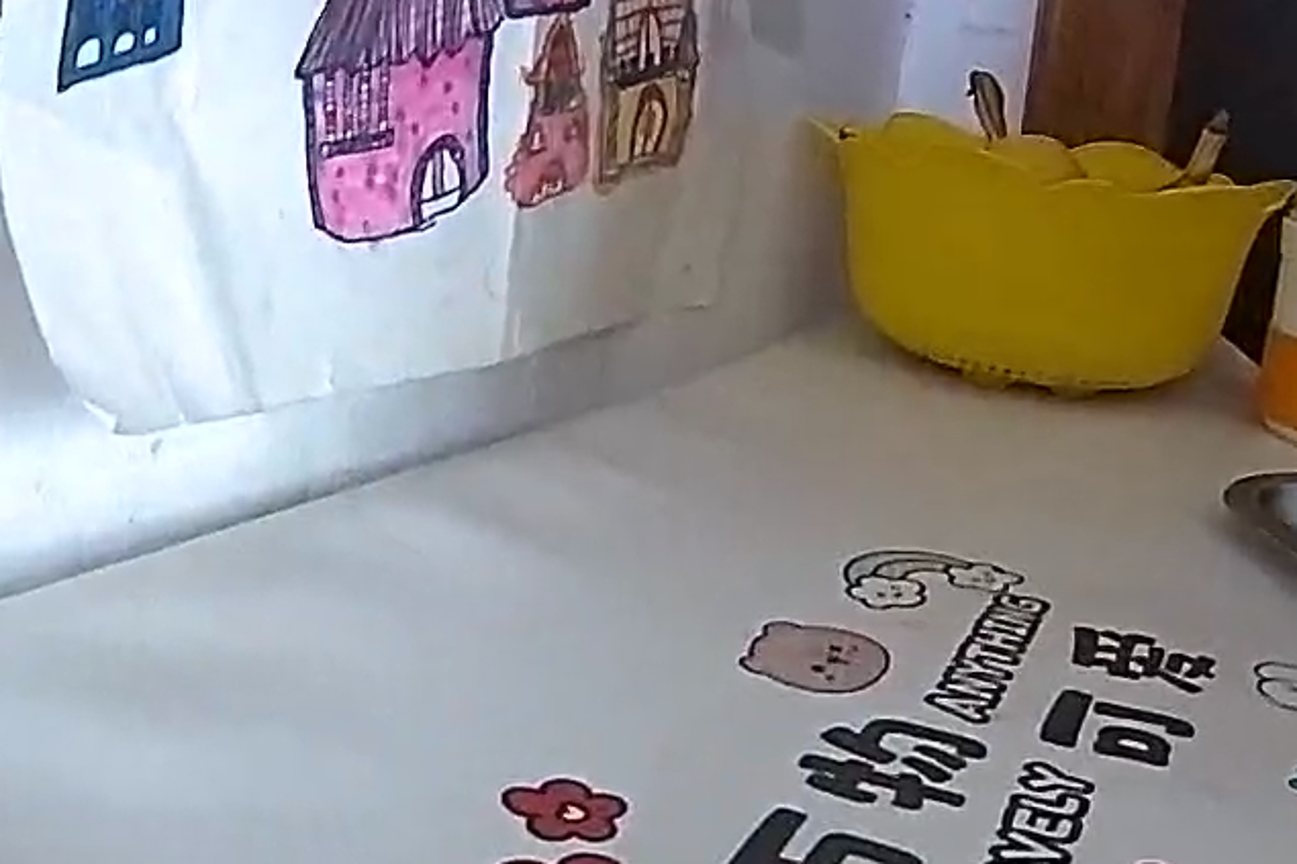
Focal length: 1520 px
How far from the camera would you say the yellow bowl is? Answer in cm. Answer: 58.1 centimetres.
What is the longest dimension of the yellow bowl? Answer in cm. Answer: My estimate is 16.3 centimetres.
